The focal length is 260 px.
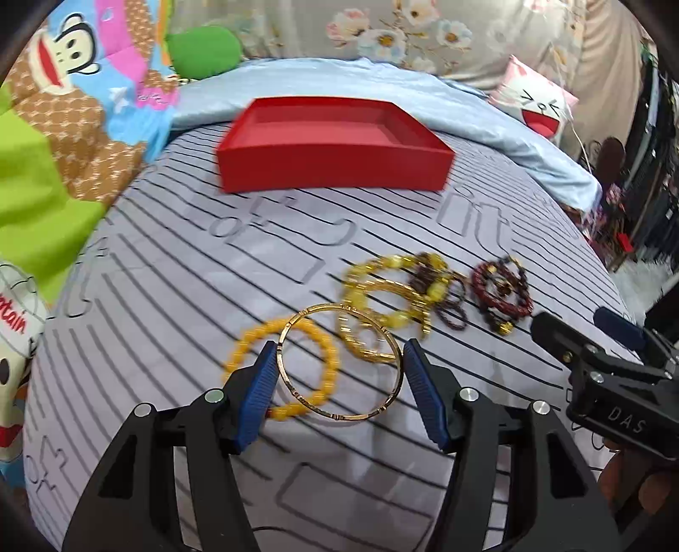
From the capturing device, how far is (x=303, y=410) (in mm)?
124

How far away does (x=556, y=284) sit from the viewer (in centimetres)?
19.9

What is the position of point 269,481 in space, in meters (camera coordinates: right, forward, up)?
(-0.035, 0.097, -0.102)

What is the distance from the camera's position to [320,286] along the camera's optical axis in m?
0.18

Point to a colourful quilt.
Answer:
(64, 149)

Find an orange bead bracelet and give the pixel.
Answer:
(327, 382)

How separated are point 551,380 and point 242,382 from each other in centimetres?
20.5

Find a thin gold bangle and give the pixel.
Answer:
[380, 406]

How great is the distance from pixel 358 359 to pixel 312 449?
2.30 inches

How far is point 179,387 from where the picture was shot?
121mm

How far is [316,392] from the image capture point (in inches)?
5.14

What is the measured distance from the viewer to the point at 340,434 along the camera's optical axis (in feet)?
0.38

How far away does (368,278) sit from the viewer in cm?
18.5

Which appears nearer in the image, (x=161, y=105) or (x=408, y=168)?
(x=408, y=168)

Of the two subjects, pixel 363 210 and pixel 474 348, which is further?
pixel 363 210

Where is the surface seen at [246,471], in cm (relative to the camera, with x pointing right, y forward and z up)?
(-4.7, 9.8, -9.9)

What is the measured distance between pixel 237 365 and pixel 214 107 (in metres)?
0.45

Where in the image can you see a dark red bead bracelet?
[503,293]

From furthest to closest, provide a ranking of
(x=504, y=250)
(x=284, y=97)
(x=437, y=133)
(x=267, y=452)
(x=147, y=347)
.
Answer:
(x=437, y=133) → (x=284, y=97) → (x=504, y=250) → (x=147, y=347) → (x=267, y=452)

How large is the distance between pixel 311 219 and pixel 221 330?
12.0cm

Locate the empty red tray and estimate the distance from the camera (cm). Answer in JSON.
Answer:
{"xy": [335, 166], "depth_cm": 23.2}

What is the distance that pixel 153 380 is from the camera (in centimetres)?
12.0
